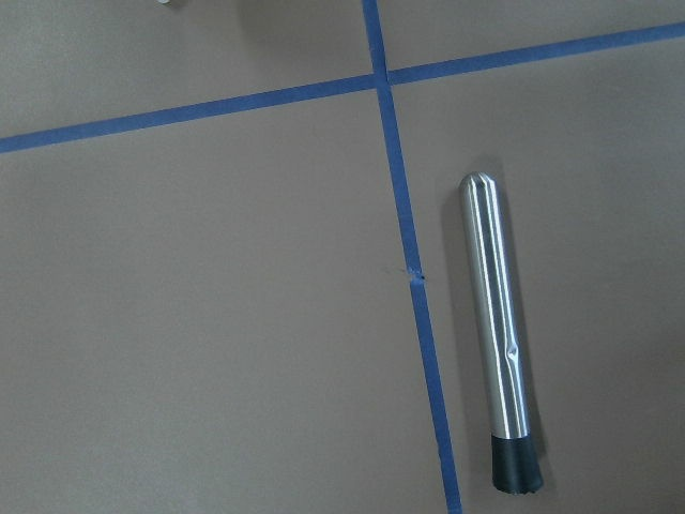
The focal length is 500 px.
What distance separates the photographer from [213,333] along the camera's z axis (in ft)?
1.131

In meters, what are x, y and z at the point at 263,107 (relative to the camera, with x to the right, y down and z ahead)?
(-0.054, -0.104, 0.339)

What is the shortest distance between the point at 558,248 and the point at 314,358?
18.5 centimetres

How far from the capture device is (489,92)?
0.340m

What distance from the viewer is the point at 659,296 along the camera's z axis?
345mm

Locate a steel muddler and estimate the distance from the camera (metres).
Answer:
[497,342], 0.330 metres

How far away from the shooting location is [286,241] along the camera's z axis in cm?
34.3

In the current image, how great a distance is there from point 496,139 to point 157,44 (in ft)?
0.785

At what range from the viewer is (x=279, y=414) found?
347 millimetres

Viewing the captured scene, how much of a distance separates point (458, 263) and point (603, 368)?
0.125 m

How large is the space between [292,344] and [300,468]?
0.287ft

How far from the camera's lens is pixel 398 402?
0.347 meters

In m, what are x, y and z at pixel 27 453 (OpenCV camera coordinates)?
(-0.221, 0.136, 0.347)

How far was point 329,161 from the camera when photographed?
0.341m

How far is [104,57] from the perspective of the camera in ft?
1.108
